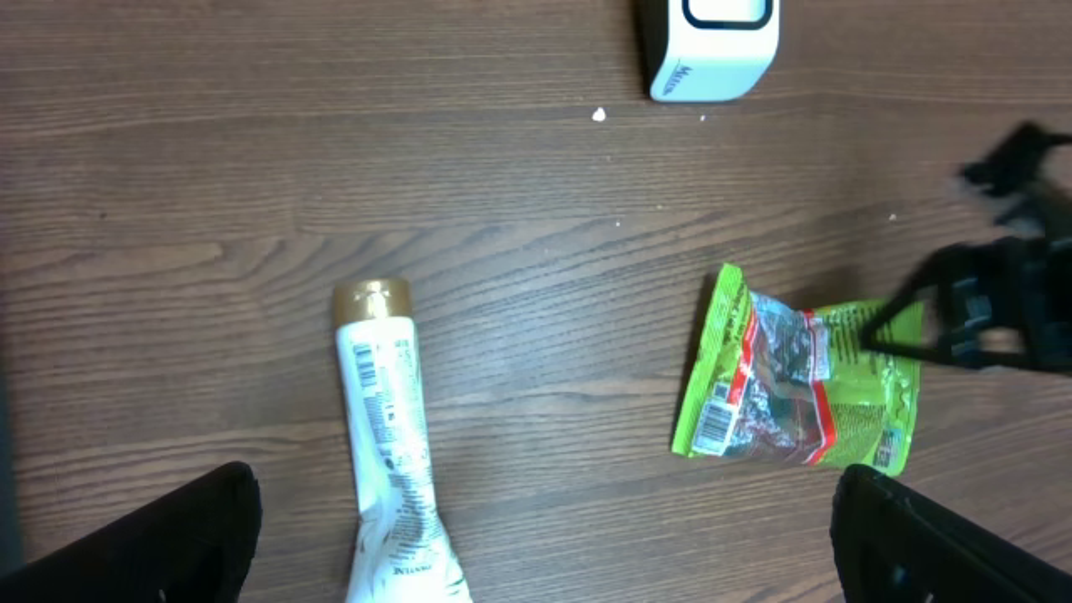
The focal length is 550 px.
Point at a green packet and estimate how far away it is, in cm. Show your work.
Location: (798, 399)
Endpoints: (787, 461), (824, 308)
Apparent span = √((824 - 787)² + (461 - 308)²) = 157 px
Physical span ≈ 12.1 cm
Depth = focal length × physical span / apparent span = 550 × 12.1 / 157 = 42.4 cm
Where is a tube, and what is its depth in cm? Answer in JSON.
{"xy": [407, 568], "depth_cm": 30.4}
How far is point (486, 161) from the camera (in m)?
0.403
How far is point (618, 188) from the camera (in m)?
0.421
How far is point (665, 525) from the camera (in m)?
0.382
